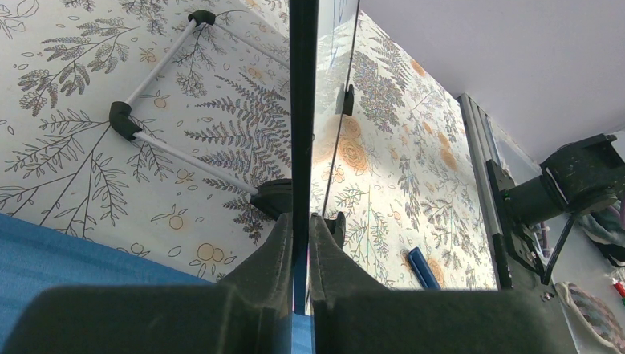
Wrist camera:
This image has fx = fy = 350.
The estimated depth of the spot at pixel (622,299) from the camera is 0.72 meters.
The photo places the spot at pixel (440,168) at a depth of 0.49 meters.
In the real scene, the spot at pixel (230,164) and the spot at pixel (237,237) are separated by 0.06 meters, point to point.
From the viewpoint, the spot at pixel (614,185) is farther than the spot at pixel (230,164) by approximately 0.18 meters.
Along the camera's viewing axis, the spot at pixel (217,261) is 0.21 meters out.
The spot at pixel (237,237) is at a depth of 0.23 meters.
